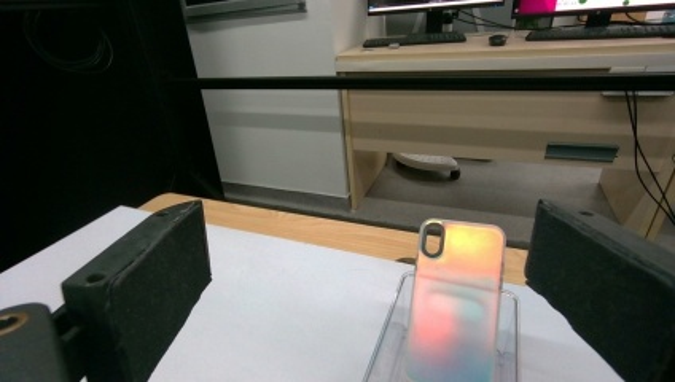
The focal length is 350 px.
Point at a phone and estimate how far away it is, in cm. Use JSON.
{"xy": [451, 344], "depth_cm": 28.8}
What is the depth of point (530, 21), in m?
1.525
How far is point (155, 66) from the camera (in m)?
1.391
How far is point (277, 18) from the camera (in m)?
1.424
